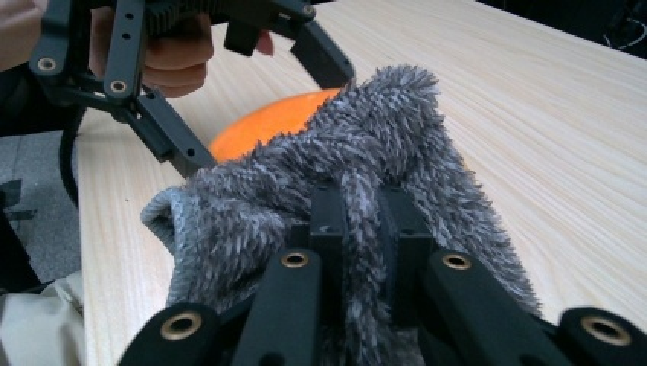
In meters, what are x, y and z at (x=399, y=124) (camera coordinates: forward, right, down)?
(0.094, 0.022, -0.017)

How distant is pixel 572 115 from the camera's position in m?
0.31

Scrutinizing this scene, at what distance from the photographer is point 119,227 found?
0.746 feet

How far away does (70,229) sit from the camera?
1084 mm

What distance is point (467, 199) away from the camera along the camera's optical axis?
0.317 feet

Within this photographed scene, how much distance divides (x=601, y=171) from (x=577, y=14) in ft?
4.73

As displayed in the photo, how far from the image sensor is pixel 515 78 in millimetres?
363

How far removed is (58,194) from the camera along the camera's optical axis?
47.38 inches

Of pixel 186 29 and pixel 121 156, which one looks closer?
pixel 186 29

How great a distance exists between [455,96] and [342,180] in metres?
0.29

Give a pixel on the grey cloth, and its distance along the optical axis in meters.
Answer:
(321, 176), 0.091 meters

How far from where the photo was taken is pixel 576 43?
0.42 m

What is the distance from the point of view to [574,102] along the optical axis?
32.6 centimetres

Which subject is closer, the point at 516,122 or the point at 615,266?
the point at 615,266

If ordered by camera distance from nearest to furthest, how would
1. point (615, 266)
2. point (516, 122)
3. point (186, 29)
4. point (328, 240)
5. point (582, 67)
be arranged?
point (328, 240) → point (186, 29) → point (615, 266) → point (516, 122) → point (582, 67)

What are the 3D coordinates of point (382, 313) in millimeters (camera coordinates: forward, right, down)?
(78, 14, 30)

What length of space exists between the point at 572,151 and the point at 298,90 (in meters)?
0.26

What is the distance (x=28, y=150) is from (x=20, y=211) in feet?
1.26
